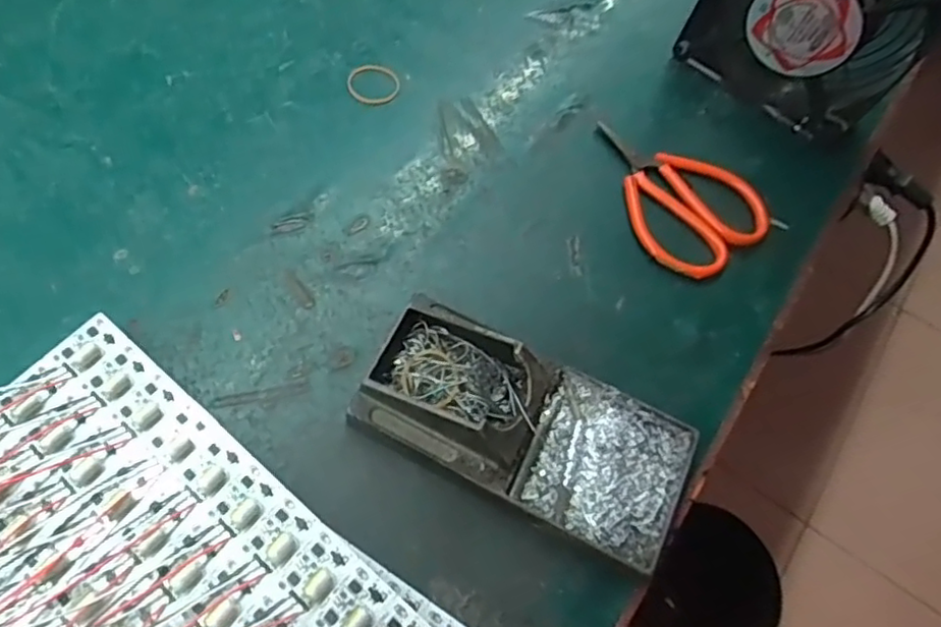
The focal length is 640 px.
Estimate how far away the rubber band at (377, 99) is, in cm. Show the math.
Edge pixels: (346, 85), (401, 85)
Real size ~ 3.6 cm
Apparent size = 401 - 346 = 55 px
Distance = focal length * real size / apparent size = 640 * 3.6 / 55 = 41.9 cm
